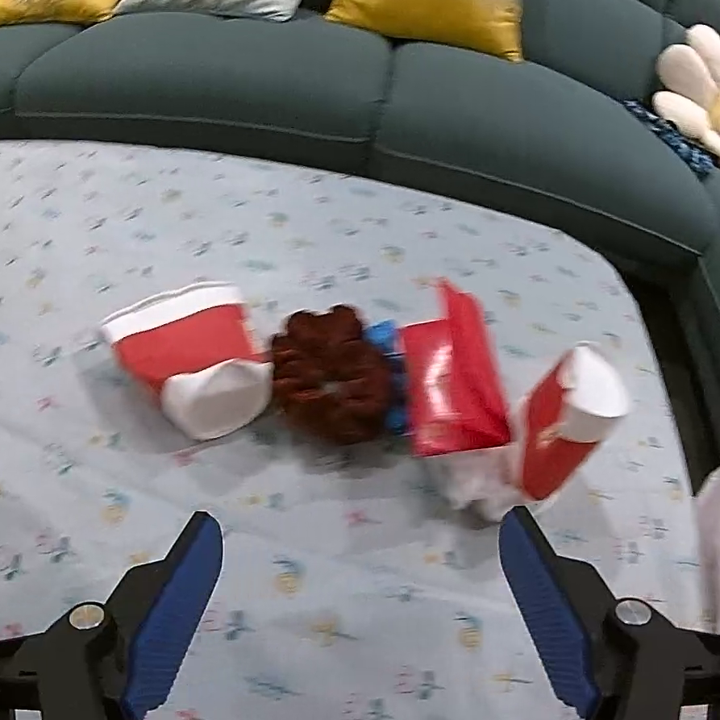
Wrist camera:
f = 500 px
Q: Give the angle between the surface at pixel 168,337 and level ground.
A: 6°.
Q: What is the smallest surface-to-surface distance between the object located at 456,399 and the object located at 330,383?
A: 1 cm.
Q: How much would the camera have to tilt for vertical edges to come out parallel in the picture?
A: 51°.
